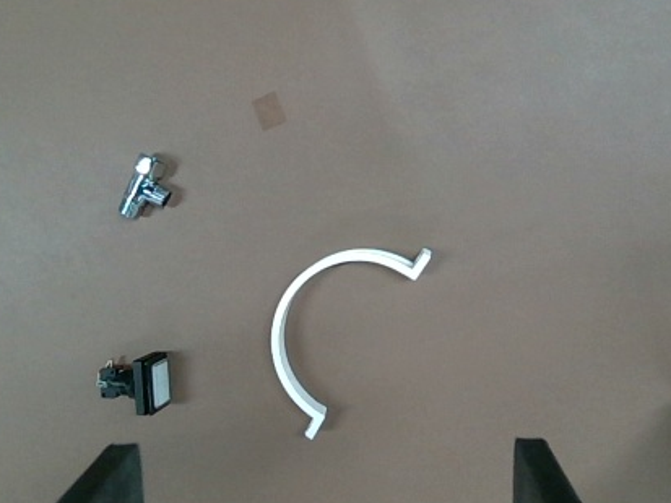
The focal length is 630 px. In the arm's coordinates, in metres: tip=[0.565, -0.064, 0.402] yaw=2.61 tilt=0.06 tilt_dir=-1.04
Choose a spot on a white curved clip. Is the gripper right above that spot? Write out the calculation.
White curved clip: at (400, 265)
Where the gripper would land: (381, 259)
Offset right in the image: about 0.016 m
Offset up in the image: about -0.004 m
Image right, in the arm's axes = (cos(yaw), sin(yaw)) = (cos(2.61), sin(2.61)) = (-0.862, 0.507)
Image up, in the arm's axes = (-sin(yaw), cos(yaw)) = (-0.507, -0.862)
Move = offset right * image right + offset up * image up = 0.016 * (-0.862, 0.507) + (-0.004) * (-0.507, -0.862) = (-0.012, 0.012) m
Goal = tip + move = (0.565, -0.064) + (-0.012, 0.012) = (0.553, -0.052) m
Length of the move = sqrt((-0.012)^2 + 0.012^2) = 0.017 m
Lined up (within 0.02 m)? 0.017 < 0.02, so yes
